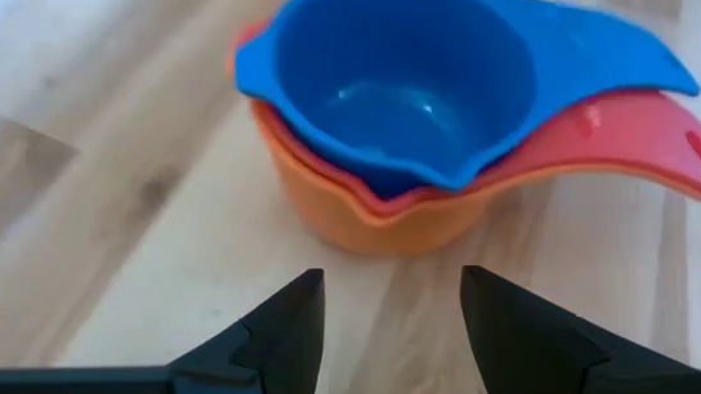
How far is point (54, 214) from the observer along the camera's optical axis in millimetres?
144

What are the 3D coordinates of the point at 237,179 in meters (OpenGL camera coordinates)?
(-0.041, 0.006, -0.154)

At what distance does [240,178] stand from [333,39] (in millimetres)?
59

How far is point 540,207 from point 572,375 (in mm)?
106

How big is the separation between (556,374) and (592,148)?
70 millimetres

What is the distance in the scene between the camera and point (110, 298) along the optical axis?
5.21 inches

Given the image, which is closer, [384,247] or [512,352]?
[512,352]

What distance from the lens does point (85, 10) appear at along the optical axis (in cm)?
18.8

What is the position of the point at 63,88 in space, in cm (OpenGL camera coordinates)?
(-11.5, 4.4, -16.8)

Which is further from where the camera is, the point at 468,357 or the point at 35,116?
the point at 35,116

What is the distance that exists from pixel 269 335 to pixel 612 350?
5.3 cm

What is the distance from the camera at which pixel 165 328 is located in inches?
5.09

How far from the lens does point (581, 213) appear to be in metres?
0.156

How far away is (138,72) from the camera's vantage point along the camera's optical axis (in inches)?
6.86

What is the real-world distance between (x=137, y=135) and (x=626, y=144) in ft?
0.539

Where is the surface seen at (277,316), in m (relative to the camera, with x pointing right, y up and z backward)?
(-0.013, -0.022, -0.076)

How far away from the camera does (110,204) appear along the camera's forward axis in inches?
5.79

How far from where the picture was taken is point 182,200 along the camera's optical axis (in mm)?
149

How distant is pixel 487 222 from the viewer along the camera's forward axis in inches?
5.99

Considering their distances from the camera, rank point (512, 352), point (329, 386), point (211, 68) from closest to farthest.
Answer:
1. point (512, 352)
2. point (329, 386)
3. point (211, 68)

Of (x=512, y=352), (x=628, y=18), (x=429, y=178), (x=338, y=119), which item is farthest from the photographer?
(x=628, y=18)

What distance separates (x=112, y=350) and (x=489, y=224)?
0.131m

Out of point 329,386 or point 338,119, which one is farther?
point 338,119
